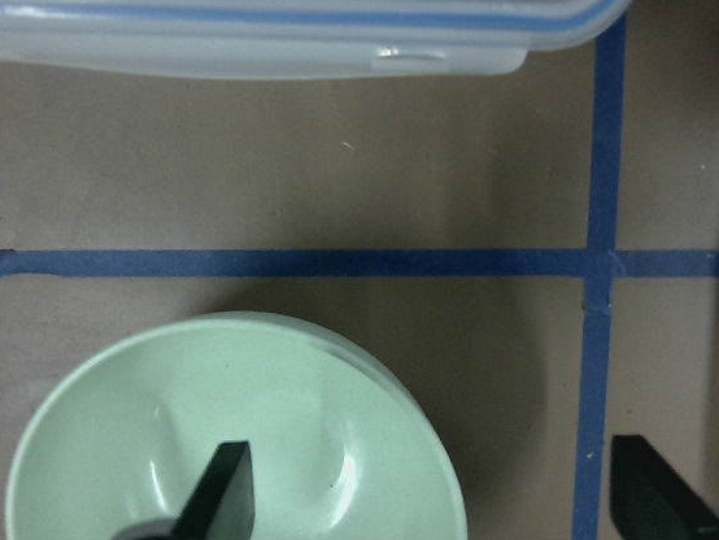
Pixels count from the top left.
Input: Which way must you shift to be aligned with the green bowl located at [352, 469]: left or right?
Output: left
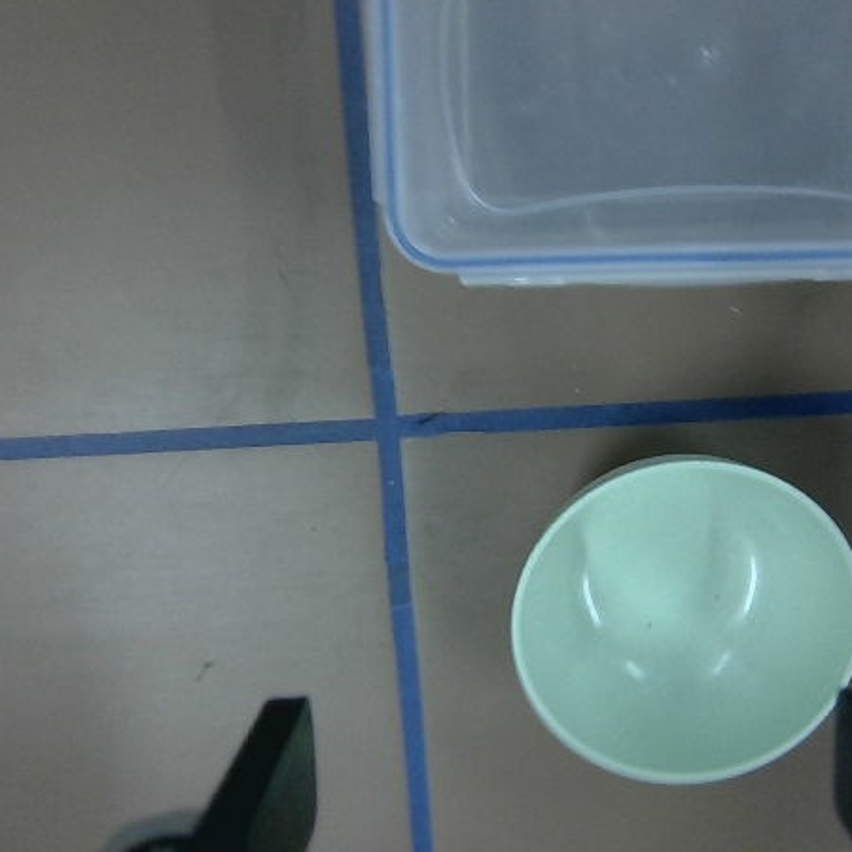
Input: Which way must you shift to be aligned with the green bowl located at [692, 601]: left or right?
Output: right
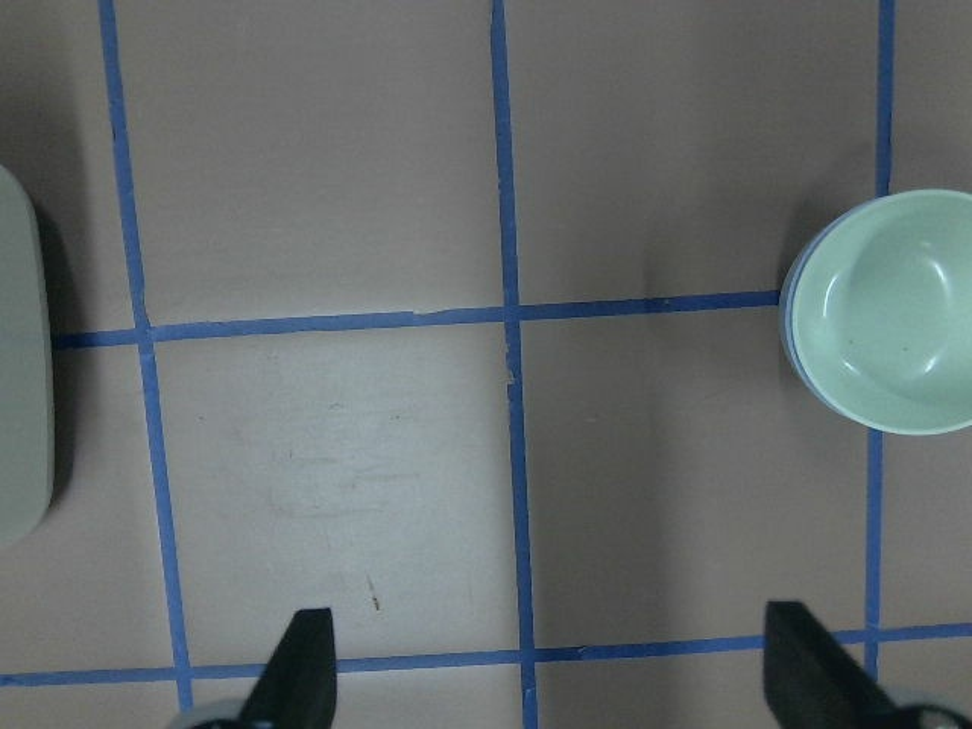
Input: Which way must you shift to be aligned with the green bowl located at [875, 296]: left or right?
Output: right
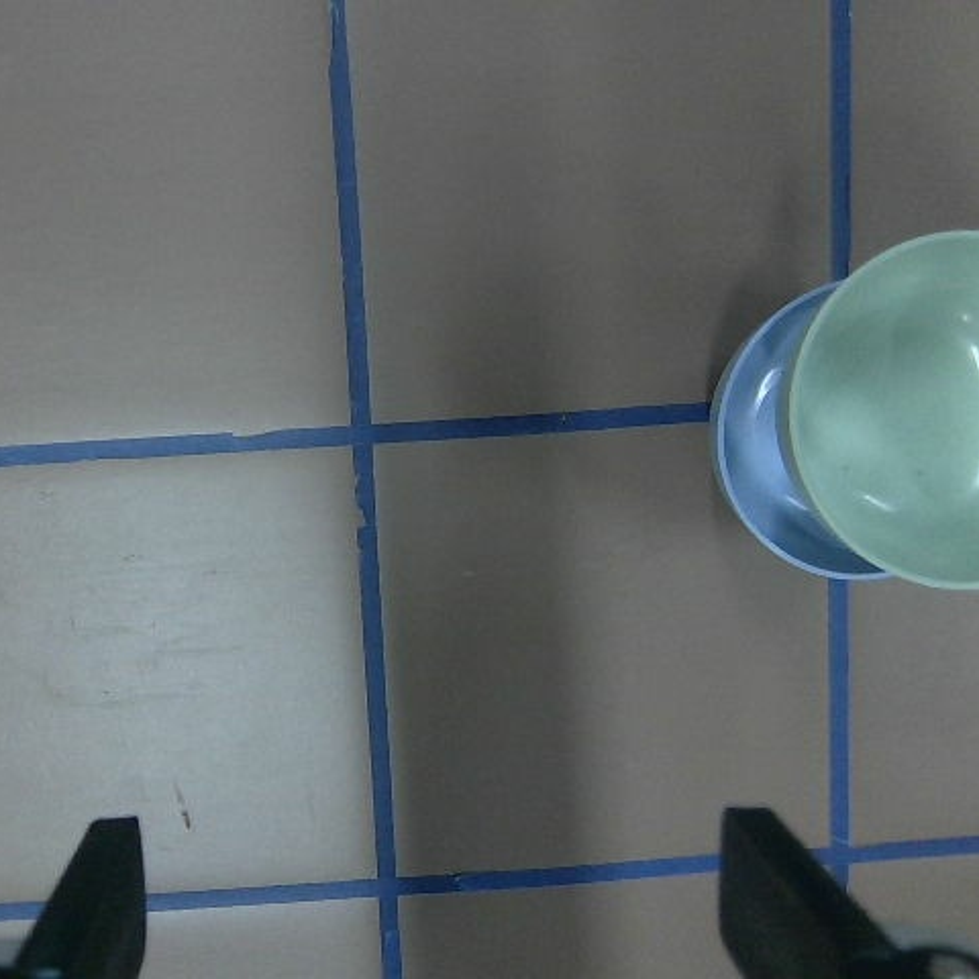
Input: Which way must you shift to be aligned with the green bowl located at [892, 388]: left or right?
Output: right
